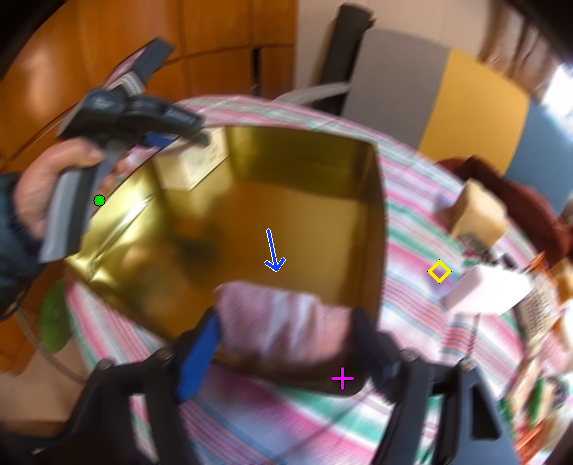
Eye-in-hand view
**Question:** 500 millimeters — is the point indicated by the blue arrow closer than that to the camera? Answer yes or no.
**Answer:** yes

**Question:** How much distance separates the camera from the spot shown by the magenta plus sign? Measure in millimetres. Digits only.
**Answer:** 98

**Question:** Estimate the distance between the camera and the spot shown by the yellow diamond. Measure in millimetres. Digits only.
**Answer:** 189

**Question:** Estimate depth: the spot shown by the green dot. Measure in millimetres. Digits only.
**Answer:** 136

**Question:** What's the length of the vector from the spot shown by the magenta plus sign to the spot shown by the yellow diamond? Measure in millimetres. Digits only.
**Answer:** 166

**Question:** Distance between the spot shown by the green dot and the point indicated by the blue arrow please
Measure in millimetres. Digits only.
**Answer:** 173

